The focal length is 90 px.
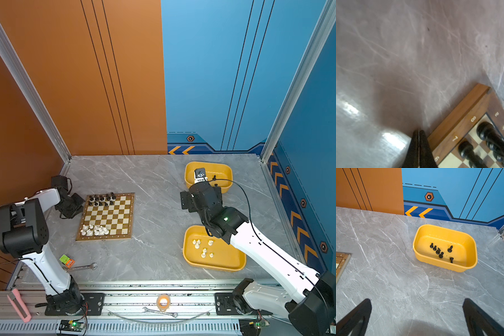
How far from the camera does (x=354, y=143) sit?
0.271ft

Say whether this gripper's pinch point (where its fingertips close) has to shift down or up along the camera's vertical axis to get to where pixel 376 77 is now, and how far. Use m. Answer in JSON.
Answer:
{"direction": "up", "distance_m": 0.053}

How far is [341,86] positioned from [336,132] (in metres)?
0.036

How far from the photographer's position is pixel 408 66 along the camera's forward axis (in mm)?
77

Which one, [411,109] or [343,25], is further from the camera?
[411,109]

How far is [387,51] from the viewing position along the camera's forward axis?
70 millimetres

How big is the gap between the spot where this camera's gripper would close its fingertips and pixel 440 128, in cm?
2.3

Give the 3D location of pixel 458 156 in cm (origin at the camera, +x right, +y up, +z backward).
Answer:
(4.0, -7.0, -9.9)

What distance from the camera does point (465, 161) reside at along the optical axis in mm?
105

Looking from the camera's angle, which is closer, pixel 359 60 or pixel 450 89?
pixel 359 60

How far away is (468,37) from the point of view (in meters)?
0.085

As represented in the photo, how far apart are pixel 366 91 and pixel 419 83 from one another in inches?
1.71

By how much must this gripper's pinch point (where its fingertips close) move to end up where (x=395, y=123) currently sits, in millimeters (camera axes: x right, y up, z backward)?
(-21, 15, 7)

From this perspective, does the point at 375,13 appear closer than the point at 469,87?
Yes

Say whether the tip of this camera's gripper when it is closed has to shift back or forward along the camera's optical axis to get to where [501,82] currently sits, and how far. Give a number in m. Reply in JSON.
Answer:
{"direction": "forward", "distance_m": 0.018}

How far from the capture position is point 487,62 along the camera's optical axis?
9.9cm

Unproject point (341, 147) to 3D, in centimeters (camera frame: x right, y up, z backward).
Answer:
(-6.6, -5.0, -8.0)

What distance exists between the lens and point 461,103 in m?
0.100

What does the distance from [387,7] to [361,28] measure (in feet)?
0.072

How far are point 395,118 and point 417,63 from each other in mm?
50

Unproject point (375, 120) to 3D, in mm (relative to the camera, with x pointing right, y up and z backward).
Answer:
(-39, -29, -82)

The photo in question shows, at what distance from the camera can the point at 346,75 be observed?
0.067 metres

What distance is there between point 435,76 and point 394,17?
0.176 feet

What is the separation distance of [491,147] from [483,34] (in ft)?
0.344

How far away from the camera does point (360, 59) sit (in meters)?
0.067
